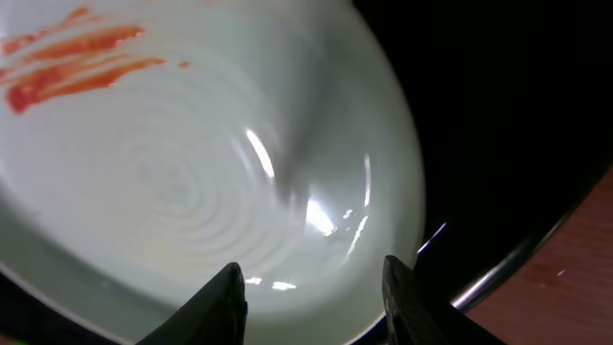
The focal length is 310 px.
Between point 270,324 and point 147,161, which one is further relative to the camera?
point 270,324

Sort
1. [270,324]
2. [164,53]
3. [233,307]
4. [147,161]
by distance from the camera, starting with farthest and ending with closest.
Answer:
1. [270,324]
2. [147,161]
3. [164,53]
4. [233,307]

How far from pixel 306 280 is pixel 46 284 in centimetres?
14.0

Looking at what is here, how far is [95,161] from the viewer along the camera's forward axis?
129 mm

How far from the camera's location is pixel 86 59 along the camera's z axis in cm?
10.9

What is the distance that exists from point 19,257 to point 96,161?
80 millimetres

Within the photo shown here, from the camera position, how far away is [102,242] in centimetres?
15.2

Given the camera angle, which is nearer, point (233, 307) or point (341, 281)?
point (233, 307)

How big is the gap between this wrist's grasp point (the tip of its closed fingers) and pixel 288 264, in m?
0.042

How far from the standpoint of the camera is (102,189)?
13.6cm

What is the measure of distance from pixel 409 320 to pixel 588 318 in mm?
111

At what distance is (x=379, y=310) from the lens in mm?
134

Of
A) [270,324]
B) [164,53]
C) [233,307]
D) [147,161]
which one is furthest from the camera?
[270,324]

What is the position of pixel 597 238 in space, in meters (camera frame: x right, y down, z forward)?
(0.103, 0.023, 0.108)

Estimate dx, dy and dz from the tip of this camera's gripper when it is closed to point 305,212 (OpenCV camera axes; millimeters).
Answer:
(1, -19, 29)

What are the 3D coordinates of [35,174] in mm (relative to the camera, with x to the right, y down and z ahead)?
(-118, 2, 136)

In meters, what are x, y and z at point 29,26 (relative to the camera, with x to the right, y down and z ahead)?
(-0.093, -0.049, 0.105)

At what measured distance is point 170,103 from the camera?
11.2 cm

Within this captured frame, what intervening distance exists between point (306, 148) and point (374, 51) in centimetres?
3.9

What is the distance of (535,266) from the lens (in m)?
0.118

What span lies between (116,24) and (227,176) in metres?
0.063

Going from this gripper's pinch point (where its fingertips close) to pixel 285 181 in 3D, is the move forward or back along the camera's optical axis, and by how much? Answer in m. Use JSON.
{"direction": "forward", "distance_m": 0.024}

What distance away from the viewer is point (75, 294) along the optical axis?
0.165 metres

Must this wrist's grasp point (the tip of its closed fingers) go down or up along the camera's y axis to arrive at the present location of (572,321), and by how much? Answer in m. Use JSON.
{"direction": "down", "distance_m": 0.028}

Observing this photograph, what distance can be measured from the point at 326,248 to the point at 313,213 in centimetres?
1.7

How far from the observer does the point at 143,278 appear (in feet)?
0.522

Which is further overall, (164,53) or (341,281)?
(341,281)
